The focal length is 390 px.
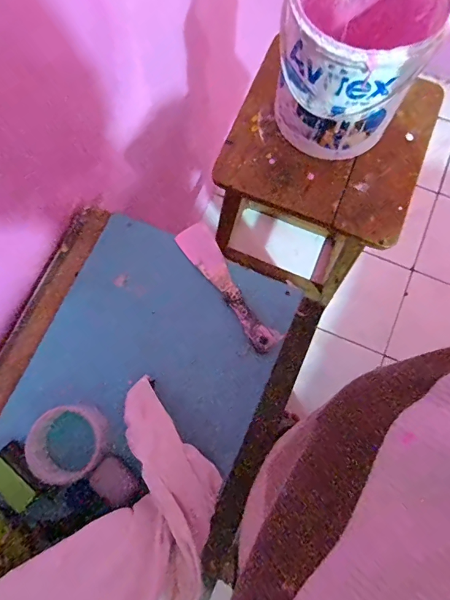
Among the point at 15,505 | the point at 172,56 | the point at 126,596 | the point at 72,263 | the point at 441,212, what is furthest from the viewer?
the point at 441,212

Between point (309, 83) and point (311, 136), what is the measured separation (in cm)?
9.7

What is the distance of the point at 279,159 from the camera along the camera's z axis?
1.927ft

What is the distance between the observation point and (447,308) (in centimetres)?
127.2

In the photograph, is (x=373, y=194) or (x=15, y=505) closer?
(x=15, y=505)

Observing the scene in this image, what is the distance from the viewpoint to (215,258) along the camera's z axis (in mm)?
552

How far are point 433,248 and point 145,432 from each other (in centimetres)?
119.2

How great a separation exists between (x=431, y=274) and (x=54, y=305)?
3.856 feet

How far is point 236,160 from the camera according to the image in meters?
0.589

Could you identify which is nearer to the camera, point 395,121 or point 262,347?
point 262,347

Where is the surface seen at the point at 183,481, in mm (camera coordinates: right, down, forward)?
(-47, 204, 440)

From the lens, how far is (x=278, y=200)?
1.892ft

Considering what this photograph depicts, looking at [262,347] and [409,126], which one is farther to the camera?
[409,126]

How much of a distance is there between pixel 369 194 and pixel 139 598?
584 millimetres

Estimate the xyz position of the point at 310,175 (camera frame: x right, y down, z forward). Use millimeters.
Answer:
(132, -192, 584)

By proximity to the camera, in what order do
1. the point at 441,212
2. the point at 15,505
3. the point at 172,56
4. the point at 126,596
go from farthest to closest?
the point at 441,212, the point at 172,56, the point at 15,505, the point at 126,596

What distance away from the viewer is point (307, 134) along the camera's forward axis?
56.3 cm

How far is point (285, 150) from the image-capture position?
589mm

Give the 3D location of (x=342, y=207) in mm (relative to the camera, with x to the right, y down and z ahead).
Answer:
(177, -139, 572)

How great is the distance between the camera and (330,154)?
57.1 centimetres

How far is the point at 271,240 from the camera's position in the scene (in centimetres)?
125.6

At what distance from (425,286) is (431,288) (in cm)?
2.1

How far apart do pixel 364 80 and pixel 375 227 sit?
0.211m
